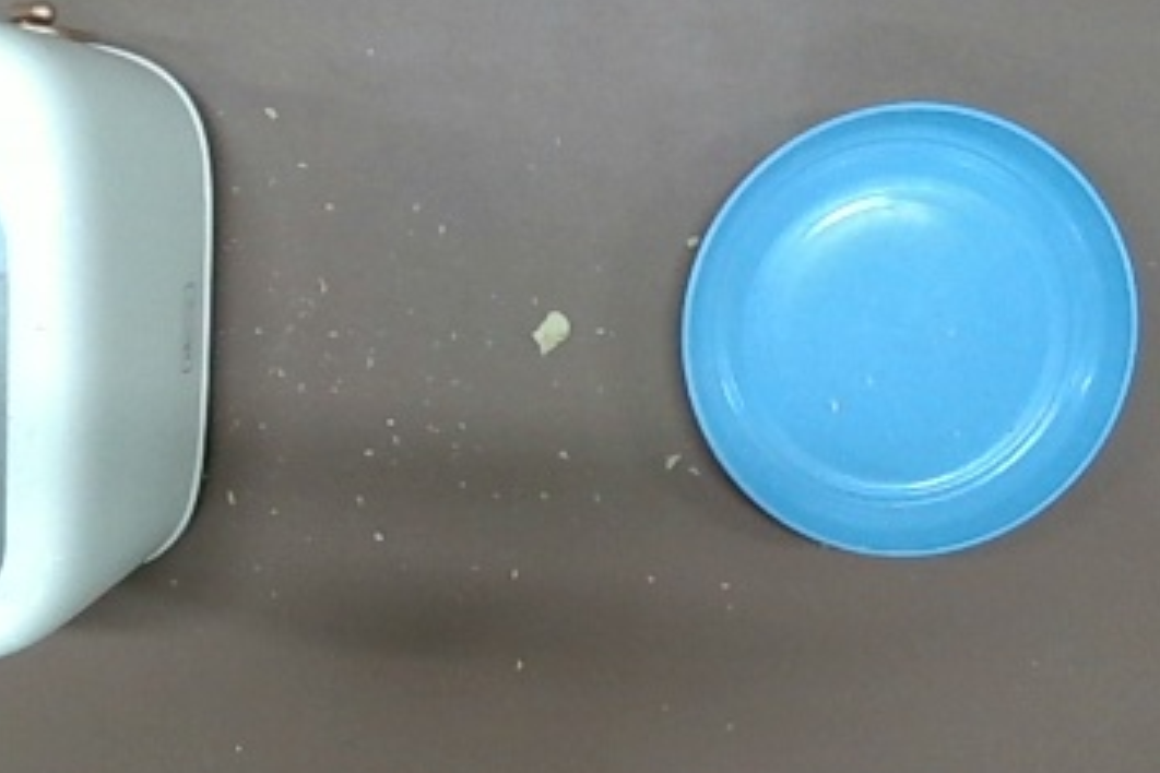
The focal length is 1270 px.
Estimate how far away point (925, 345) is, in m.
0.568
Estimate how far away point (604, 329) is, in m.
0.575
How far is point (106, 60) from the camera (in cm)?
48.4
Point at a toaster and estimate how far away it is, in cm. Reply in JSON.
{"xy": [31, 145], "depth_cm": 40.8}
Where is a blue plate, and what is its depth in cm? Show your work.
Pixel: (912, 325)
Endpoints: (683, 329), (1135, 329)
Size in pixels = 1135 - 683 = 452 px
Actual size ≈ 19.8 cm
Distance = focal length · actual size / size in pixels = 1270 · 19.8 / 452 = 55.6 cm
